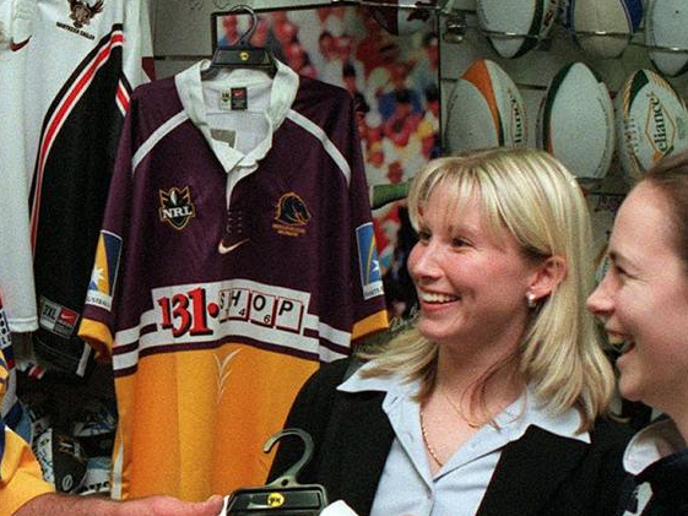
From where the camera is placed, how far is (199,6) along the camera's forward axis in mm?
4295

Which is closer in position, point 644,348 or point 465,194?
point 644,348

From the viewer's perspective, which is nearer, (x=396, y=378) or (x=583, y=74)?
(x=396, y=378)

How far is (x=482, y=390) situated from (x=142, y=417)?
58.8 inches

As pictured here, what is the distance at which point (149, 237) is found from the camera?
367cm

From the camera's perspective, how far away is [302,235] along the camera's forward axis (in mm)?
3705

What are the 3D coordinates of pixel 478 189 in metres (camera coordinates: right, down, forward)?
(0.21, -0.11, 2.39)

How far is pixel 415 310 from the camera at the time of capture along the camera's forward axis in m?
3.93

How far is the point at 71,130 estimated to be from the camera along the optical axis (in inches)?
147

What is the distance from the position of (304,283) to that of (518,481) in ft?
5.08

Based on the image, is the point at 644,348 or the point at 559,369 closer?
the point at 644,348

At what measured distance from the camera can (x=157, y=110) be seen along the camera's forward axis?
3681mm

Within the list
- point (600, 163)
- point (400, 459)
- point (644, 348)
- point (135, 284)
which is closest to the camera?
point (644, 348)

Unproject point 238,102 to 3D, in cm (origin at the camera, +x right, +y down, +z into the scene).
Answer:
(-27, -39, 370)

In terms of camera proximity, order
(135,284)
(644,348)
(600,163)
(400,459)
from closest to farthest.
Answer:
(644,348), (400,459), (135,284), (600,163)

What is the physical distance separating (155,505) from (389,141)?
212cm

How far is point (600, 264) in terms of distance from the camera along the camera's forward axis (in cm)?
425

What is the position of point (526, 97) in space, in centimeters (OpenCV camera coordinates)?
(55, -49, 457)

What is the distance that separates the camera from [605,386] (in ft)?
7.79

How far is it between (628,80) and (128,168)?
1675 millimetres

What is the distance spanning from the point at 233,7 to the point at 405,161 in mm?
625

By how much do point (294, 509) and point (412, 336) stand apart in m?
0.62

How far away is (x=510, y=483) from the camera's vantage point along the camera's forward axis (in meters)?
2.22
